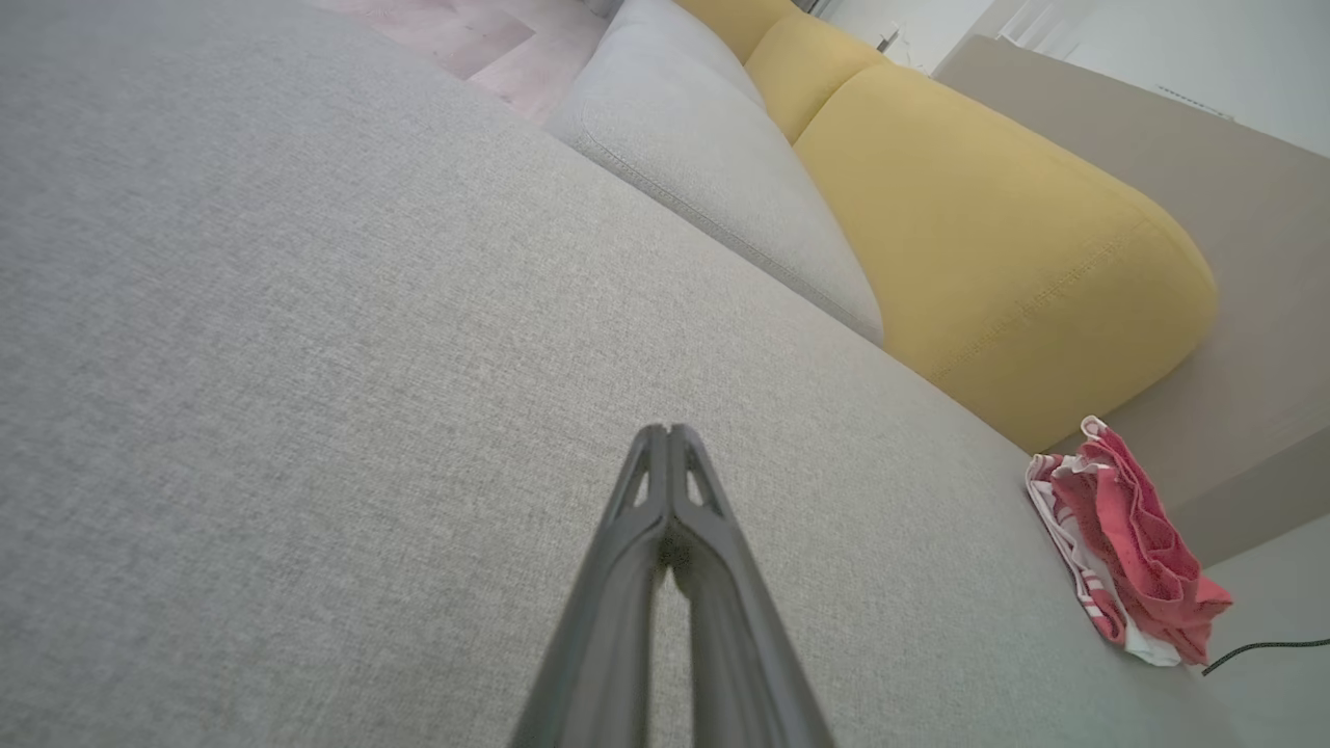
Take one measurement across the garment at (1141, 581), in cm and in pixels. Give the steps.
True size ≈ 22.5 cm
Opposite edges: (1055, 454), (1199, 665)
Apparent size = sqrt((1199 - 1055)^2 + (665 - 454)^2) = 255 px
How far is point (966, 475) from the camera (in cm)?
39.8
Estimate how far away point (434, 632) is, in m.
0.141
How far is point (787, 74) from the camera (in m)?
1.832
